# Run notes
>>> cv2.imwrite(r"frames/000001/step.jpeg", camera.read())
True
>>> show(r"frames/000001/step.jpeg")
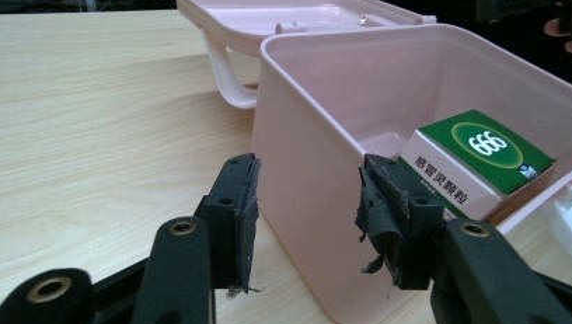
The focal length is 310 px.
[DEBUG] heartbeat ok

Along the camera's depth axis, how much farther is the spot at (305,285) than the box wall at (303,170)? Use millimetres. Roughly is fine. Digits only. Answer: 40
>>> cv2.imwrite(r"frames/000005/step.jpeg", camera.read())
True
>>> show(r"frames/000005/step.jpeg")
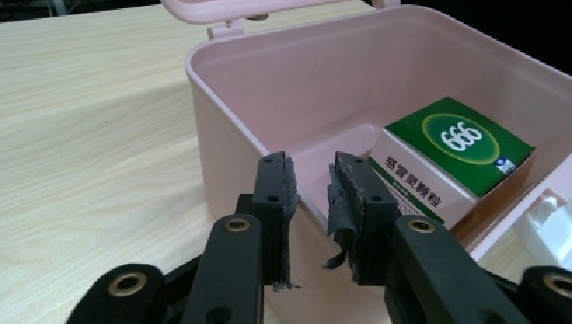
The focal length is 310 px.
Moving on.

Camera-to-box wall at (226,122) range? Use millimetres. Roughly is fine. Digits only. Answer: 120
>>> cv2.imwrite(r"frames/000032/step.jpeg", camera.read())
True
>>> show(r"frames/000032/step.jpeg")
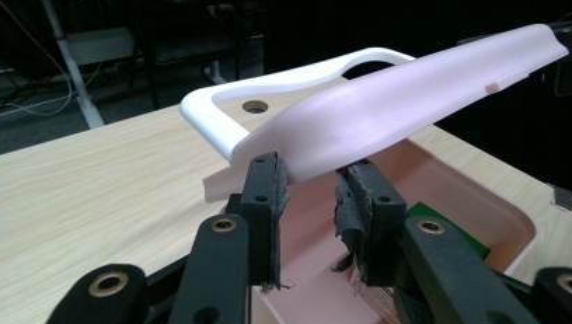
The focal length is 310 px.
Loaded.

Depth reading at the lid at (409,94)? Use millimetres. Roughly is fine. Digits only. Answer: 113
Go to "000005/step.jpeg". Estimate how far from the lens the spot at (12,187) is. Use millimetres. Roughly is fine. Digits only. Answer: 232
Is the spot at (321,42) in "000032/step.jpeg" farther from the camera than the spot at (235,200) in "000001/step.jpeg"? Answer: yes
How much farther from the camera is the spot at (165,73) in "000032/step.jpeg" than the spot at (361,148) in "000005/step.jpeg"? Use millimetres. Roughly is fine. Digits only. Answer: 1677
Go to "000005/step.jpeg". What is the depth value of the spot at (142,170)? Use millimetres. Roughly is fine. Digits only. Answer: 259
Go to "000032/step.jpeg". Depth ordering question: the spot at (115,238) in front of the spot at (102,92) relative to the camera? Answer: yes
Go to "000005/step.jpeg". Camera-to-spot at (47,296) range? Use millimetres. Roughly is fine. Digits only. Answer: 185
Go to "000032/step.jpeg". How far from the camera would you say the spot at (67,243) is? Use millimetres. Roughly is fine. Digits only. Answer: 334
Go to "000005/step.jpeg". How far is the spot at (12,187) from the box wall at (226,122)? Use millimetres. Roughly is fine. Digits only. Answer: 222
